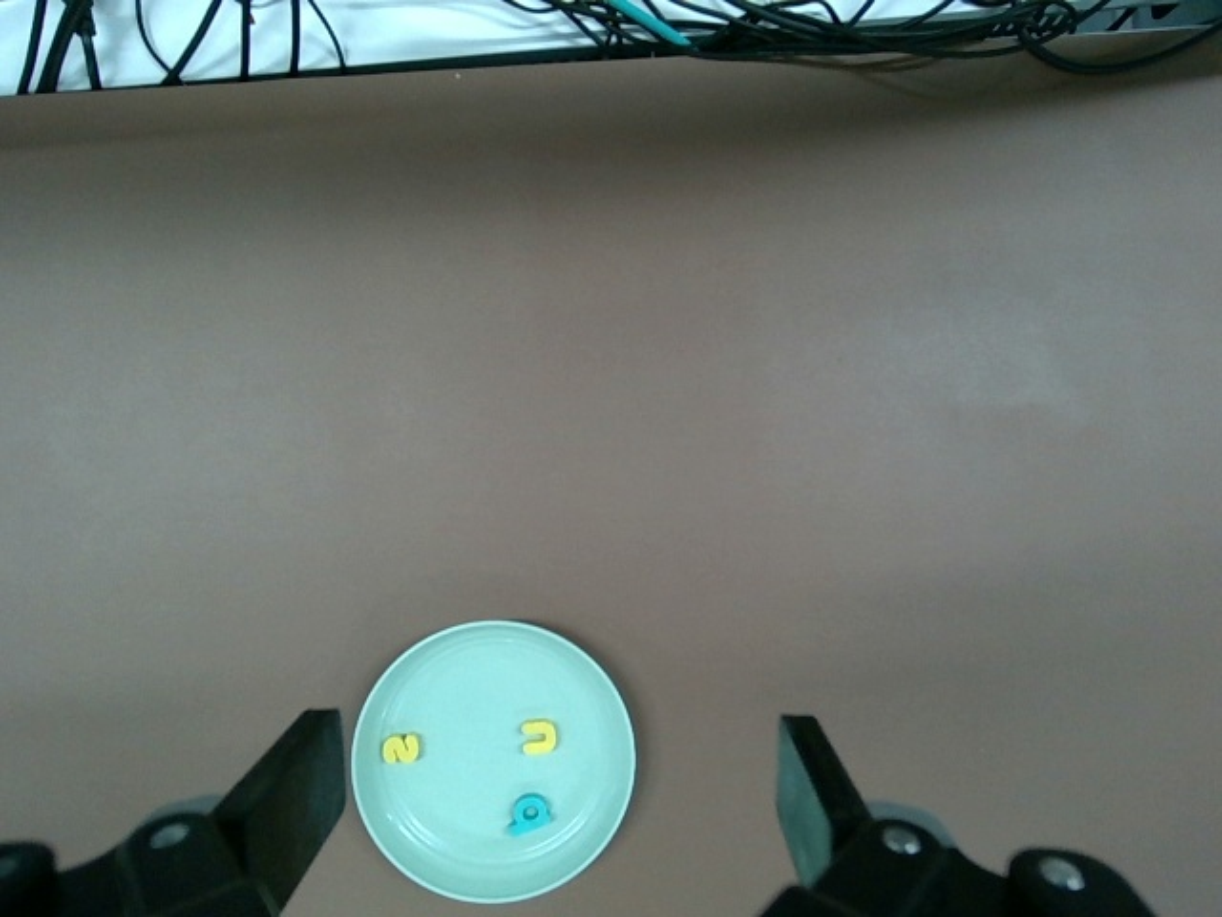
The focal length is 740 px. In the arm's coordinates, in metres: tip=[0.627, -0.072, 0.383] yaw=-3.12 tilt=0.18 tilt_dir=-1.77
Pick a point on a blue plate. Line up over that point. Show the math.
Blue plate: at (493, 746)
Where the gripper would land: (577, 573)
Gap right in the picture ≈ -0.064 m
Gap up in the picture ≈ -0.124 m
Picture right, in the arm's axes = (cos(yaw), sin(yaw)) = (cos(-3.12), sin(-3.12)) = (-1.000, -0.022)
Picture up, in the arm's axes = (-sin(yaw), cos(yaw)) = (0.022, -1.000)
Move = gap right × picture right + gap up × picture up = -0.064 × (-1.000, -0.022) + (-0.124) × (0.022, -1.000) = (0.061, 0.125) m
Goal = tip + move = (0.627, -0.072) + (0.061, 0.125) = (0.688, 0.053) m
Distance to move = √(0.061² + 0.125²) = 0.139 m
Lined up before the move (within 0.02 m)? 0.139 ≥ 0.02, so no
